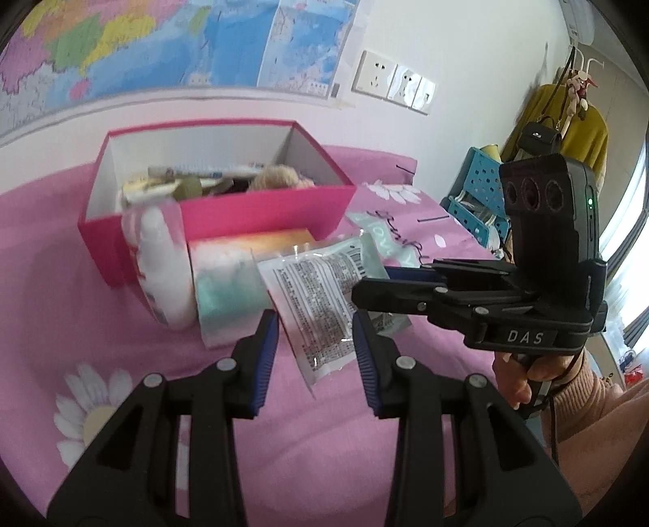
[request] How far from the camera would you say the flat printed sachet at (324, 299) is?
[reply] 13.8 centimetres
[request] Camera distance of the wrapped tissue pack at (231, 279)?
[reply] 18.4 centimetres
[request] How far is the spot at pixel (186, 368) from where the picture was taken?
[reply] 17.3 centimetres
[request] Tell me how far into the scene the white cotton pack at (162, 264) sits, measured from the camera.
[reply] 14.5 centimetres
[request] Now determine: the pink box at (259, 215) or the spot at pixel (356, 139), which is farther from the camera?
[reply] the spot at pixel (356, 139)
